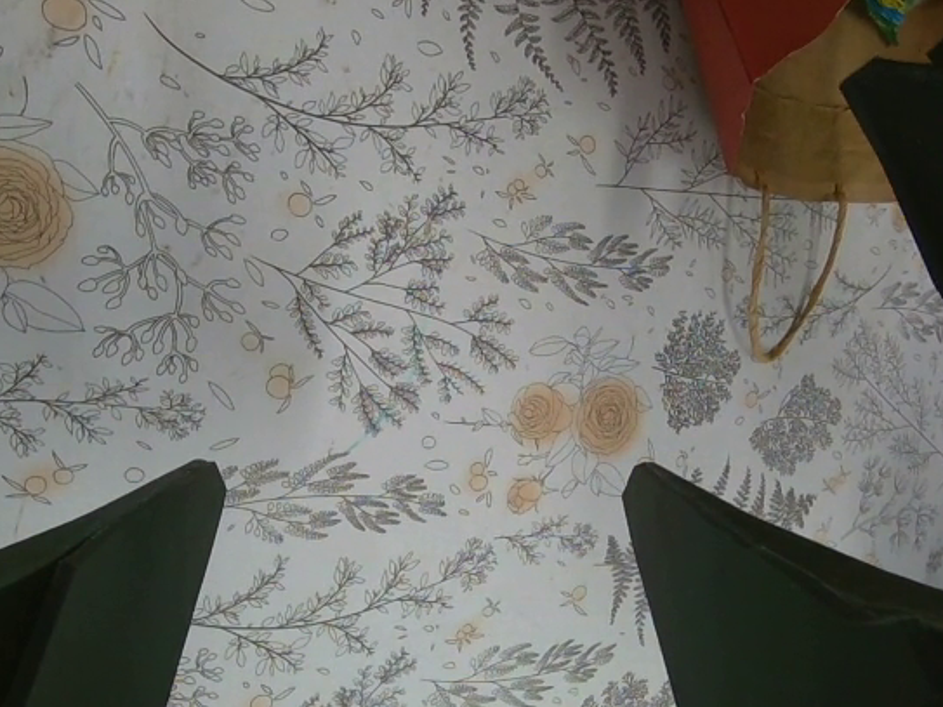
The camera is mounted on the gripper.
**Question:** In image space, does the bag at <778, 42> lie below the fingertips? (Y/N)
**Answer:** N

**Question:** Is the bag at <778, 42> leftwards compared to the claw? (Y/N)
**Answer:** N

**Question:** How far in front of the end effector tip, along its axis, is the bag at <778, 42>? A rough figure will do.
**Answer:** 13 cm

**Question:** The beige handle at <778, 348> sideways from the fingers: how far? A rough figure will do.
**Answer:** 19 cm to the right

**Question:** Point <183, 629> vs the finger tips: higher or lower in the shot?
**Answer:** lower

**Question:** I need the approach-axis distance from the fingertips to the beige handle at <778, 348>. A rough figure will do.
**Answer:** 17 cm

